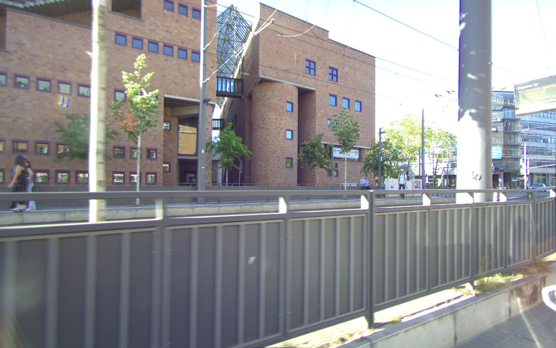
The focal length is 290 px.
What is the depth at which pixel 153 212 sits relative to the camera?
1033 centimetres

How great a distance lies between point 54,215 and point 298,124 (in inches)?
1327

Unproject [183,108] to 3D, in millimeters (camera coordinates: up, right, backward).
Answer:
(6262, -9362, -27686)

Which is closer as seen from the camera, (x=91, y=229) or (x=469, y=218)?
(x=469, y=218)

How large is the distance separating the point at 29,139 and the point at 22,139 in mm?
336

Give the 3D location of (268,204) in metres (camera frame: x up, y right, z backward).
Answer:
(-1.24, -0.51, -12.78)

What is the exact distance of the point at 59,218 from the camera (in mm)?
8947

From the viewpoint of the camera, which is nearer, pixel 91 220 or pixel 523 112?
pixel 523 112

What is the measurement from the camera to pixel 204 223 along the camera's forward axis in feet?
26.4

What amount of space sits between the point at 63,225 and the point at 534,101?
506 inches

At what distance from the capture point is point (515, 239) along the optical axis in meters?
3.33

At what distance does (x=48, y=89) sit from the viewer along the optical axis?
68.1ft

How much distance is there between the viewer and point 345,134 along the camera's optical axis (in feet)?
58.5

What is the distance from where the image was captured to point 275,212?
38.2 ft

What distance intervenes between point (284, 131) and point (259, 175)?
19.4 feet

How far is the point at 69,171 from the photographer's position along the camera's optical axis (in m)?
21.3

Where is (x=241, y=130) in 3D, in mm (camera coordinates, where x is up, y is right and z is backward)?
(6575, -5728, -42673)

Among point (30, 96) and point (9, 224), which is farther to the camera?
point (30, 96)

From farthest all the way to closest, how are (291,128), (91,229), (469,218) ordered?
1. (291,128)
2. (91,229)
3. (469,218)

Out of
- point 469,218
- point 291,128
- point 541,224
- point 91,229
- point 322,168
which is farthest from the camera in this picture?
point 322,168

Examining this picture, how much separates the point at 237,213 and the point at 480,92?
31.5 ft

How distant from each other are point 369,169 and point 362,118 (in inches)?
352

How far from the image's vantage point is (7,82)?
19.6m
